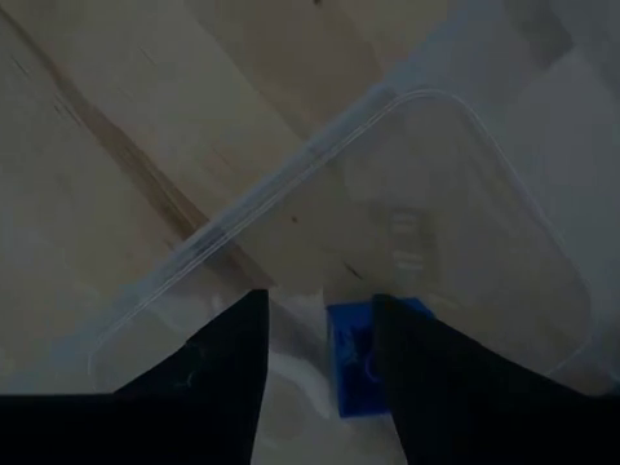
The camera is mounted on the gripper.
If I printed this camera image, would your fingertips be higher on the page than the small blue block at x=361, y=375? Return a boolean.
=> True
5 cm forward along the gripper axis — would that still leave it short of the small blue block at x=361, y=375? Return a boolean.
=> False
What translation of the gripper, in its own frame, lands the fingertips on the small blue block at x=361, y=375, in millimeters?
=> 15 mm right; 39 mm down; 21 mm forward
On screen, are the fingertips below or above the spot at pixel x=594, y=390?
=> Above
